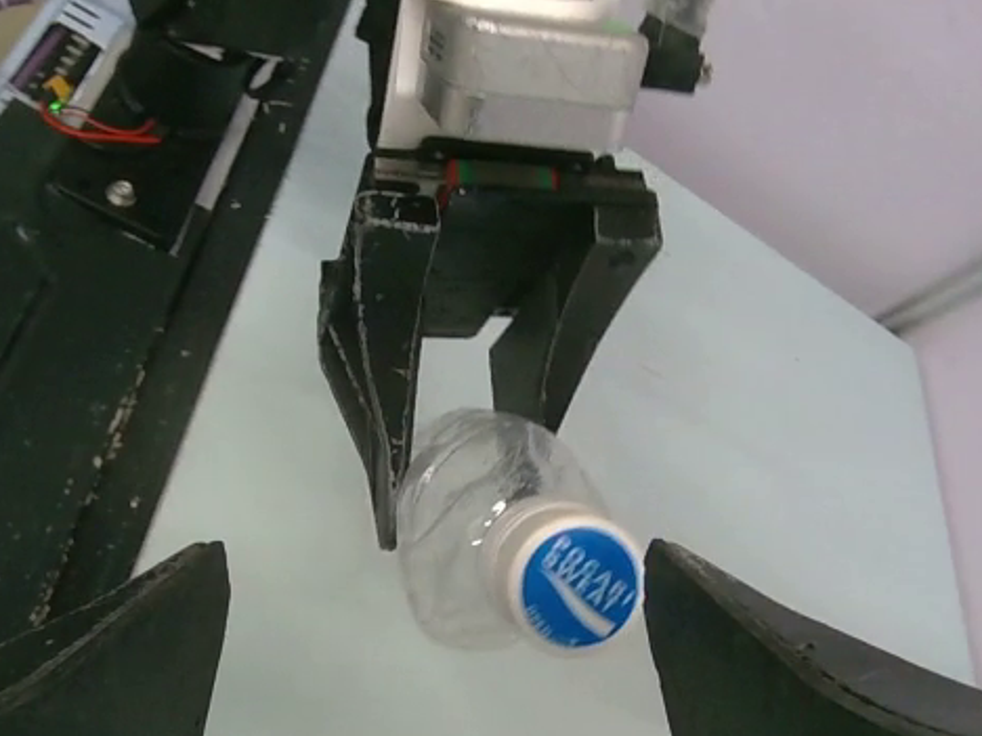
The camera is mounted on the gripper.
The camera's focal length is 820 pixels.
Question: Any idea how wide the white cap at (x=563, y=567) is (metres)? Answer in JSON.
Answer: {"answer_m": 0.036}

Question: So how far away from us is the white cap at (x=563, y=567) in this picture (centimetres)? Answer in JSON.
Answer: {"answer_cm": 16.5}

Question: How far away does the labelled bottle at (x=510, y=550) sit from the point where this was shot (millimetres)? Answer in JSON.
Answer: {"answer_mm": 171}

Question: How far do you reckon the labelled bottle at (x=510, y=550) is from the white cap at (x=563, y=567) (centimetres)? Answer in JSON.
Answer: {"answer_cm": 1.2}

